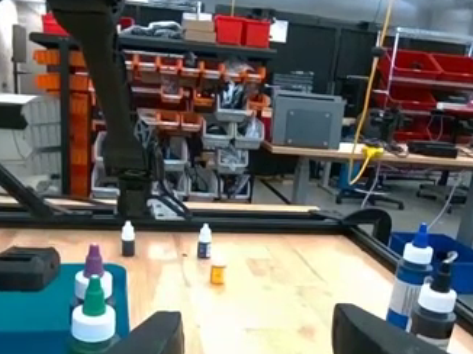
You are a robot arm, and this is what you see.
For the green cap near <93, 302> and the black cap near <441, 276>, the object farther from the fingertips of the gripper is the black cap.
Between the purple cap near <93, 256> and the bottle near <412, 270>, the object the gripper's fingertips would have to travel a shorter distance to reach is the purple cap.
